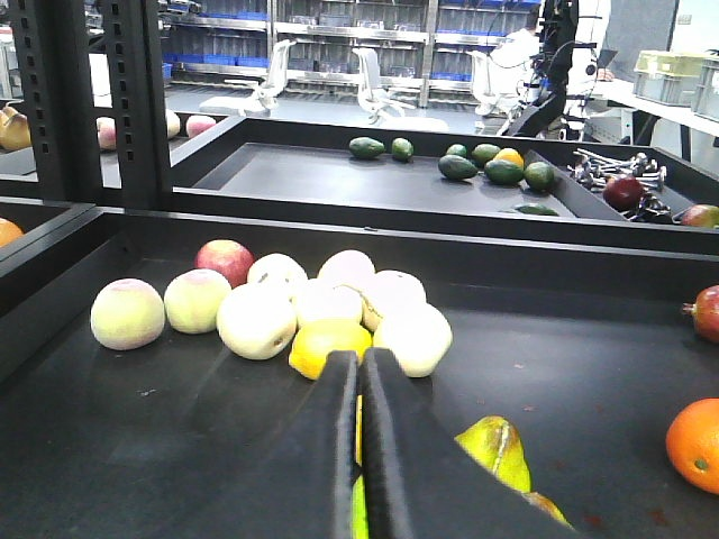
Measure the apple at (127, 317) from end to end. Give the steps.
Physical size ≈ 7.8 cm
Endpoints: (127, 279), (127, 349)
Size in pixels = 349 - 279 = 70 px
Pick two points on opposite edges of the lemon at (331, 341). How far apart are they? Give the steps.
Physical size ≈ 8.6 cm
Endpoints: (289, 360), (364, 328)
Size in pixels = √((364 - 289)² + (360 - 328)²) = 82 px
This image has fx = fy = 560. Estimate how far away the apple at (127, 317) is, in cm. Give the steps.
Distance from the camera = focal length · physical size / size in pixels = 560 · 7.8 / 70 = 62.4 cm
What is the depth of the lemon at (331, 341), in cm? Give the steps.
Distance from the camera = focal length · physical size / size in pixels = 560 · 8.6 / 82 = 58.7 cm
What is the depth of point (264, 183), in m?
1.238
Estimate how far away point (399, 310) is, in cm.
60.6
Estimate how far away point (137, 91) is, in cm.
79.4
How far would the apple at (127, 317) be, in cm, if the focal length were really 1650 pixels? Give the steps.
Distance from the camera = focal length · physical size / size in pixels = 1650 · 7.8 / 70 = 183.9 cm
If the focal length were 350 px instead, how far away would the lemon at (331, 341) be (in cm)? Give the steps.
Distance from the camera = focal length · physical size / size in pixels = 350 · 8.6 / 82 = 36.7 cm
